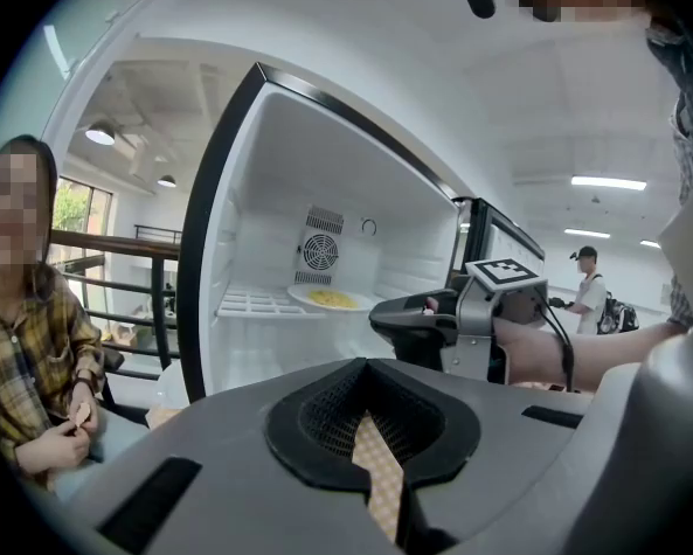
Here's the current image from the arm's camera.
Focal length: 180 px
The depth of pixel (245, 358) is 33.6 centimetres.
The scene depth at pixel (478, 266) is 15.3 centimetres.
In the comparison between pixel (463, 207) and pixel (220, 244), the closer to the camera is pixel (220, 244).
In this image, pixel (319, 200) is behind pixel (461, 216) by roughly 6.3 centimetres.
Pixel (220, 244) lies at a distance from pixel (319, 200) of about 26.8 centimetres.
